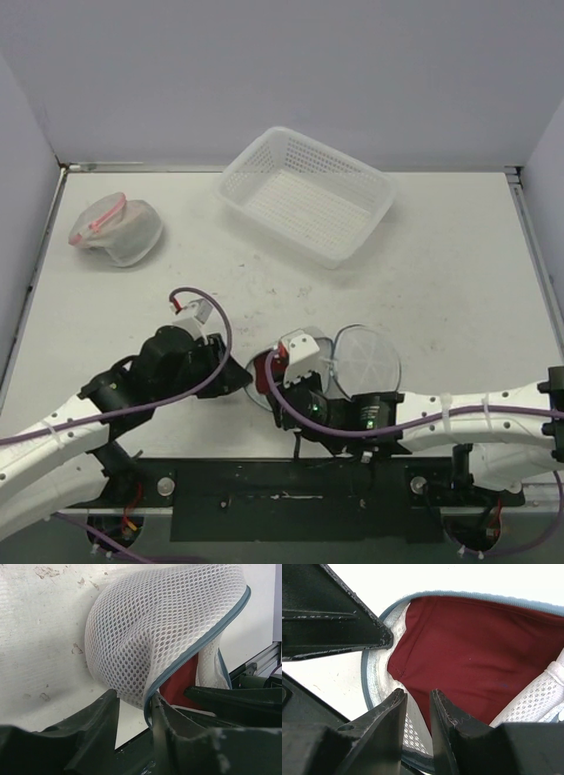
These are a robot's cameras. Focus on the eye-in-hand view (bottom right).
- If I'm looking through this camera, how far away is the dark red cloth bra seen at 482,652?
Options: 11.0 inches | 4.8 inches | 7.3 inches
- 7.3 inches
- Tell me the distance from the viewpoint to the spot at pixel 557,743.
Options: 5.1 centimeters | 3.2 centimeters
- 3.2 centimeters
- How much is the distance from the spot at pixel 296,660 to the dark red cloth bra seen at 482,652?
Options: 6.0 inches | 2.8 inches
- 6.0 inches
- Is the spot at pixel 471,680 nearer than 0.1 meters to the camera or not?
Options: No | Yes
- No
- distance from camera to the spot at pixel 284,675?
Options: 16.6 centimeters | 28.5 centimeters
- 28.5 centimeters
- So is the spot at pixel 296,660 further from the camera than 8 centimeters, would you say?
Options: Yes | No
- Yes
